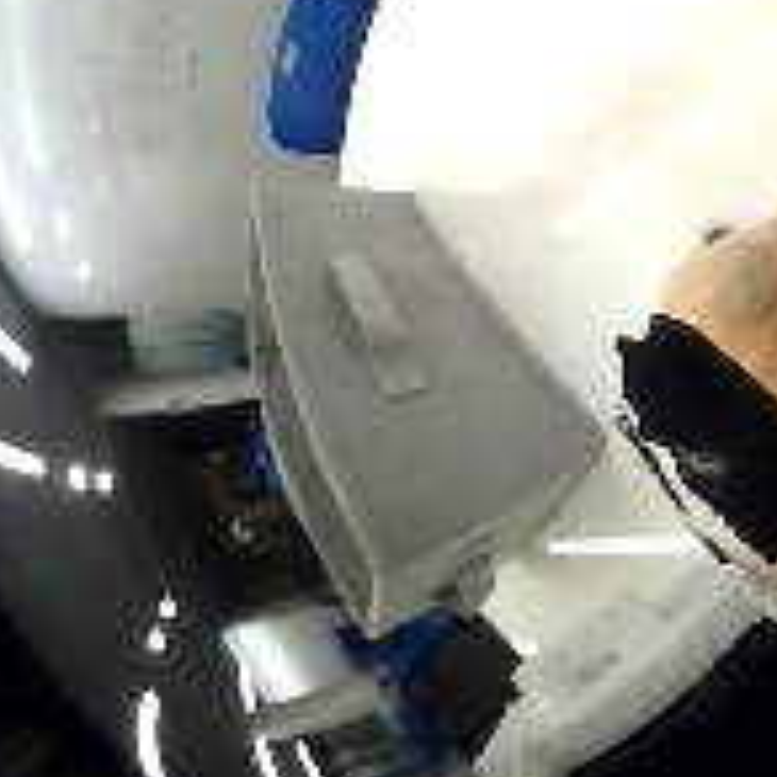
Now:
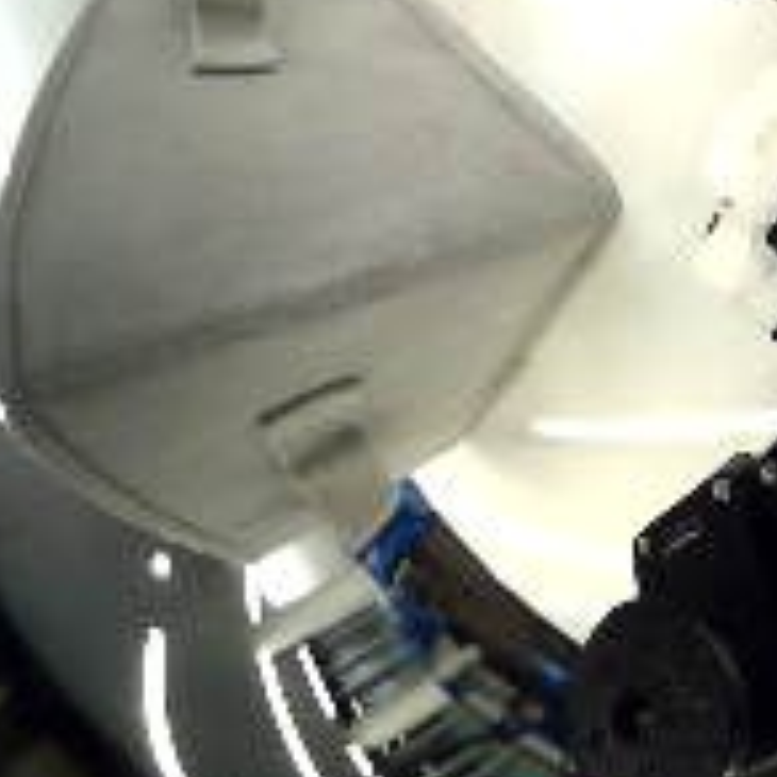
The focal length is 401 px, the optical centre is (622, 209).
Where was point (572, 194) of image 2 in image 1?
[579, 441]
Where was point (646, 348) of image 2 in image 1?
[621, 506]
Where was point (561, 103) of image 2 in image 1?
[572, 383]
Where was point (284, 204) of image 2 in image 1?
[467, 471]
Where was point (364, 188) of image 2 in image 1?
[494, 457]
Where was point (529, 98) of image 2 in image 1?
[554, 375]
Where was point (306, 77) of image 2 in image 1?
[446, 390]
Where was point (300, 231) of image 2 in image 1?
[478, 482]
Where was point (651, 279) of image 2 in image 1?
[621, 474]
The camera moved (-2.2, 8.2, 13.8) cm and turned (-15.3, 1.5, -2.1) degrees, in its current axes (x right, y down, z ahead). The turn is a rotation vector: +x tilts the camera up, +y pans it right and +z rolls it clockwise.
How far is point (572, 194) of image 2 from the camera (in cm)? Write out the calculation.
Match in image 1: (579, 441)
Lens distortion: too large to triangulate
Depth by eye ≈ 11.6 cm
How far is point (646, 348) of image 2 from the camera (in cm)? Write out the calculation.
Match in image 1: (621, 506)
Lens distortion: too large to triangulate
Depth by eye ≈ 13.8 cm
